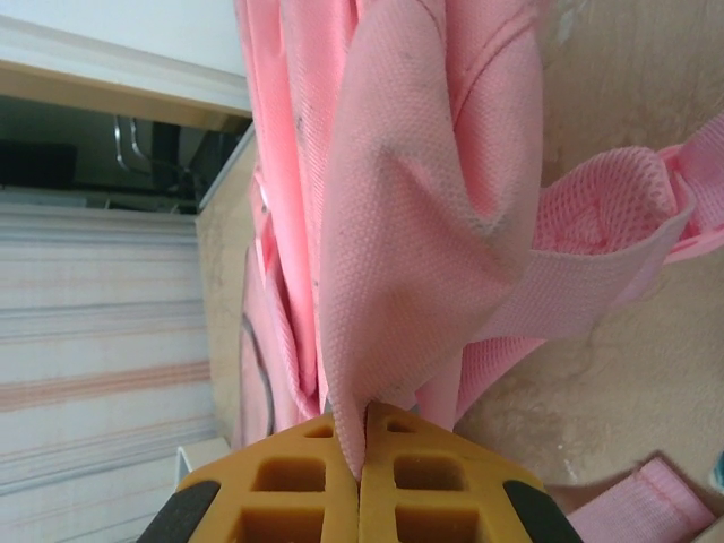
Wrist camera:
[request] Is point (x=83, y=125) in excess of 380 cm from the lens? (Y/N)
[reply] N.
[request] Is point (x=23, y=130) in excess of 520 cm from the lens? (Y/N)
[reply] N.
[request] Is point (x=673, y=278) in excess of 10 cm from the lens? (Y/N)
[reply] Y.
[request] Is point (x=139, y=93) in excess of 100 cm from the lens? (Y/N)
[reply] N.
